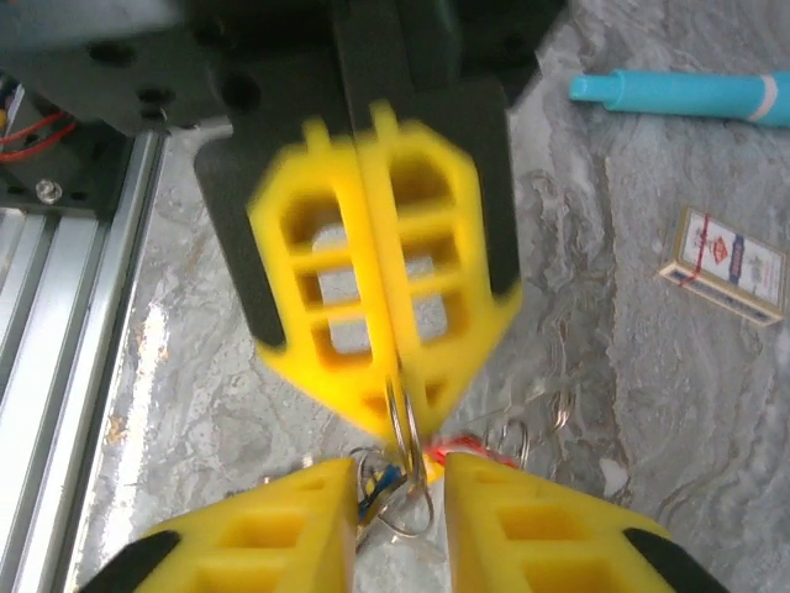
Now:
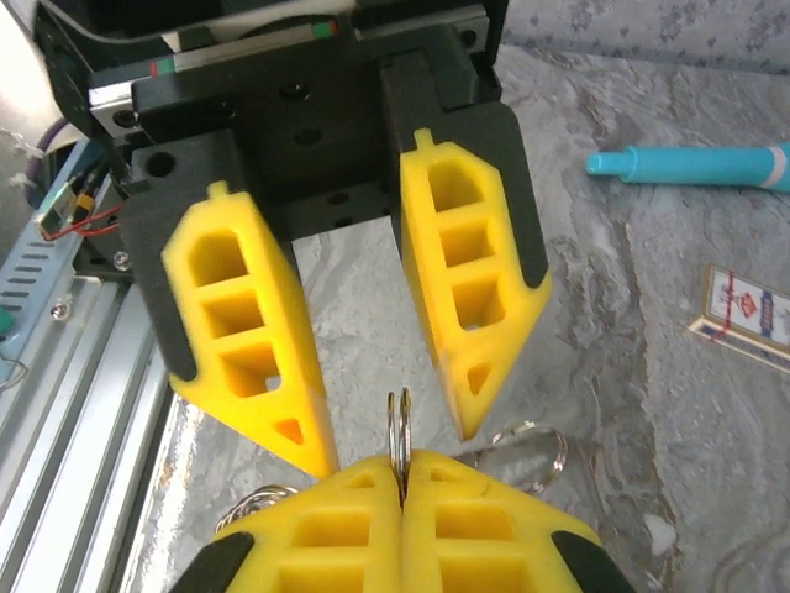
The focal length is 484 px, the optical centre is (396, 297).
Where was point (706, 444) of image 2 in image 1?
[664, 389]
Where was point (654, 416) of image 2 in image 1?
[618, 363]
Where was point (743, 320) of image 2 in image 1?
[713, 266]
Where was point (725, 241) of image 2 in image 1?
[703, 179]
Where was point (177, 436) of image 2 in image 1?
[125, 389]
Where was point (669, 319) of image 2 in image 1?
[641, 262]
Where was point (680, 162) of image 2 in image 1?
[669, 90]
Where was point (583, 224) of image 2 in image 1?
[561, 156]
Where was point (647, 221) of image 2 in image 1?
[628, 155]
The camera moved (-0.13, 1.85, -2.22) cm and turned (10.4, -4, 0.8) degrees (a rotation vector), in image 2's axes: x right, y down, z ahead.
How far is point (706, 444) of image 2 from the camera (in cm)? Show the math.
Match in image 1: (664, 389)
Lens distortion: small
With the camera's turn undone = (664, 389) rotated by (-10.4, 4, -0.8) degrees = (728, 486)
Shift in y = 486 - 444 = 42 px
Pixels from centre = 486 - 297 = 189 px
Depth = (focal length × move down - pixels from centre × move ahead) / shift = (484 × 1.85 - 189 × (-2.22)) / 42 = (895.4 - (-419.58)) / 42 = 1314.98 / 42 = 31.3 cm
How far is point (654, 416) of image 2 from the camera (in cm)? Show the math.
Match in image 1: (618, 363)
Lens distortion: small
With the camera's turn undone = (618, 363) rotated by (-10.4, 4, -0.8) degrees = (673, 456)
Shift in y = 456 - 416 = 40 px
Pixels from centre = 456 - 297 = 159 px
Depth = (focal length × move down - pixels from centre × move ahead) / shift = (484 × 1.85 - 159 × (-2.22)) / 40 = (895.4 - (-352.98)) / 40 = 1248.38 / 40 = 31.2 cm
